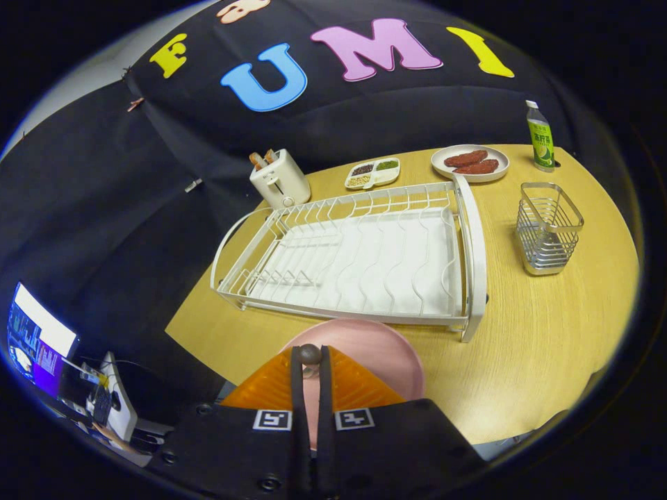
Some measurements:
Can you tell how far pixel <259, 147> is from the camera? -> roughly 0.83 m
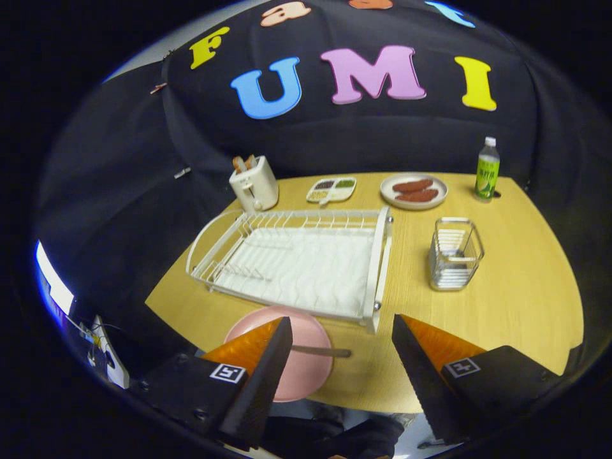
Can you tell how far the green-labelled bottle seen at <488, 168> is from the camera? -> roughly 0.35 m
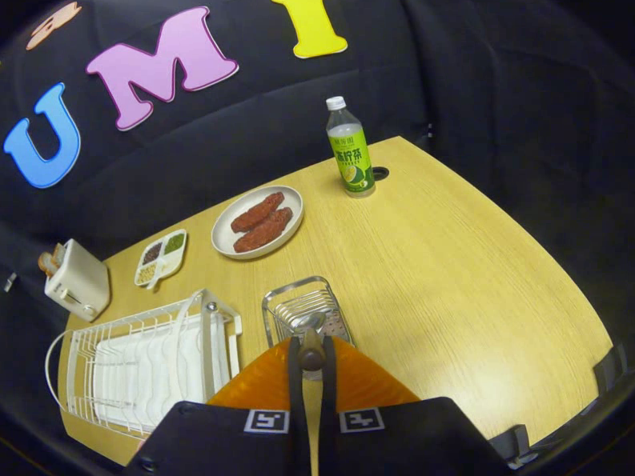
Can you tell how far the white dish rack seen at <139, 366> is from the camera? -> roughly 0.32 m
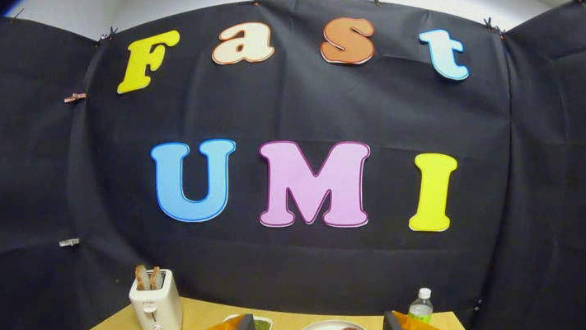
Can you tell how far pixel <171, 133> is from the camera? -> roughly 0.92 m
